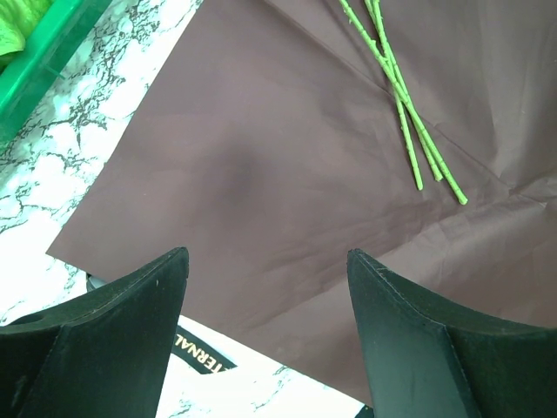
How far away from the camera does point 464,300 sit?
0.365 m

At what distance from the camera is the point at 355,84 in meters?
0.318

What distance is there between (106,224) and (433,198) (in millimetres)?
311

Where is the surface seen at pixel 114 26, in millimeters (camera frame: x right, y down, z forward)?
(-135, -151, 273)

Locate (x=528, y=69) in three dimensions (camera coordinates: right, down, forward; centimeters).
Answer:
(25.9, -15.0, 35.3)

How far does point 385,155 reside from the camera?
13.05 inches

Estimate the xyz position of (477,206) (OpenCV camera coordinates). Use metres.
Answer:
(0.208, -0.007, 0.359)

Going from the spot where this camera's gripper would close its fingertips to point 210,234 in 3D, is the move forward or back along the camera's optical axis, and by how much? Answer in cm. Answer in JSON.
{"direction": "forward", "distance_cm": 15.6}

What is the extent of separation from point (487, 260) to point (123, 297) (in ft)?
1.259

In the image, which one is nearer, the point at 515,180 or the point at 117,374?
the point at 117,374

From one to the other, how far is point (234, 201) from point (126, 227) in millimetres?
95

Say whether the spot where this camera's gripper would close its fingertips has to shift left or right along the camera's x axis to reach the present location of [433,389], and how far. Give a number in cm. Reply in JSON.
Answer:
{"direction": "right", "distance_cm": 3.7}

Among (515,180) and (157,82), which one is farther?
(515,180)

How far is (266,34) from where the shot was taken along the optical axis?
297mm

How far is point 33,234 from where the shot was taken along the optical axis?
10.92 inches

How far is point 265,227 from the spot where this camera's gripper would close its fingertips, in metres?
0.166

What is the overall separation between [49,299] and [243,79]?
250mm

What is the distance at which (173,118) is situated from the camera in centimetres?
28.9

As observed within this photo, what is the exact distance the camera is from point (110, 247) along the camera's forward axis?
29.0cm

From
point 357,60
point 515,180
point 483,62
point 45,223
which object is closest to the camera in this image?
point 45,223

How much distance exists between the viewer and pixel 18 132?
0.879 feet

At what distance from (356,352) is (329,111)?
0.239 m

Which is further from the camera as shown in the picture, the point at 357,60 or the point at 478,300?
the point at 478,300

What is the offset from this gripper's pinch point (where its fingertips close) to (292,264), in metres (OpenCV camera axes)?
(0.018, 0.030, 0.174)

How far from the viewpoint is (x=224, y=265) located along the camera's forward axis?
31.0cm

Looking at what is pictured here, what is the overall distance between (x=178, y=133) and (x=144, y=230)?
0.088 metres

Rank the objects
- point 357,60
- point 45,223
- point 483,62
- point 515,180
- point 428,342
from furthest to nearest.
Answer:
point 515,180 → point 483,62 → point 357,60 → point 45,223 → point 428,342
